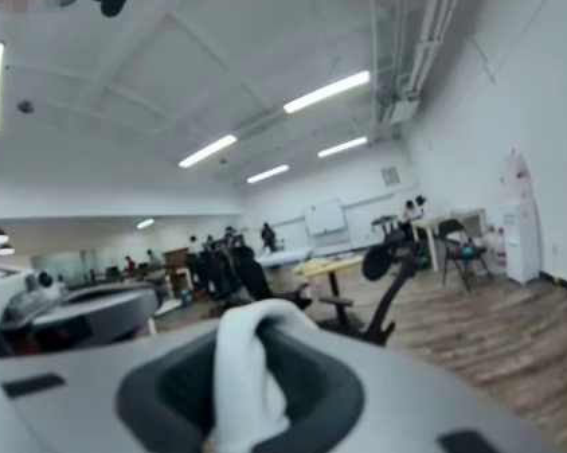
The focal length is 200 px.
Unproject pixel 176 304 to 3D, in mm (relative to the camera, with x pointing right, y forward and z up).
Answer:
(-2362, 4009, -1808)

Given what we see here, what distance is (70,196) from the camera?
2288mm

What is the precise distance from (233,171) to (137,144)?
10.747 ft

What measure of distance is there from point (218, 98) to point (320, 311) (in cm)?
386.3

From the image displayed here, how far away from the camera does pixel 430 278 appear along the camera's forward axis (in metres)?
2.75

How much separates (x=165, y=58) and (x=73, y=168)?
257.7cm

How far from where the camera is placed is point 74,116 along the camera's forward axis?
80.55 inches

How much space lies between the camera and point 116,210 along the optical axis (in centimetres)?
309.2

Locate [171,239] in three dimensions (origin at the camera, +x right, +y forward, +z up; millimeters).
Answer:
(-5014, 8189, -641)

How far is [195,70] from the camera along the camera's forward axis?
236.1 centimetres

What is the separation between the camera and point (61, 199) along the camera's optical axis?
83.66 inches

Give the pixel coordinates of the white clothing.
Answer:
[250, 399]

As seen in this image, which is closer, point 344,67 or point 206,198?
point 344,67

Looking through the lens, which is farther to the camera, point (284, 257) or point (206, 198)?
point (206, 198)

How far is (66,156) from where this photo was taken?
2241 mm

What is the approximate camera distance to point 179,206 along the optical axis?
15.400ft

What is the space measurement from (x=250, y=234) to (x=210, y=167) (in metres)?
3.00

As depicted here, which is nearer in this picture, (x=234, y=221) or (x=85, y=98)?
(x=85, y=98)
